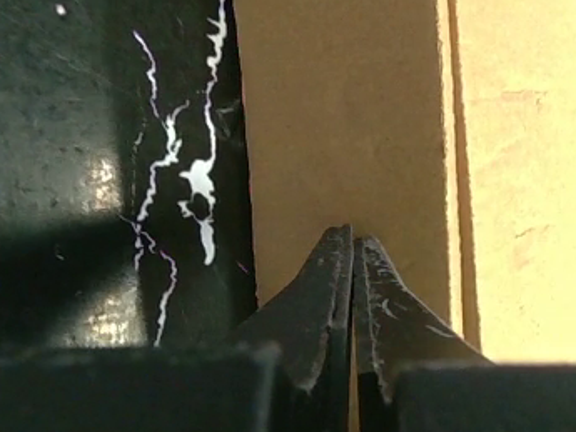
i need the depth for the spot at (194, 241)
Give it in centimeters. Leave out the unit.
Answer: 16.6
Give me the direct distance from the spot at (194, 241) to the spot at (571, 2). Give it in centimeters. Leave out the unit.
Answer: 13.3
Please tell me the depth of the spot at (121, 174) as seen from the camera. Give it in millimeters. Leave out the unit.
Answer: 150
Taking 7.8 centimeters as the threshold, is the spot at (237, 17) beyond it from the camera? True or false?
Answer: True
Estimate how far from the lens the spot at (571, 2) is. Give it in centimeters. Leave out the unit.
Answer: 18.7
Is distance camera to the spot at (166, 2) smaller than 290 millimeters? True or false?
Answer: True
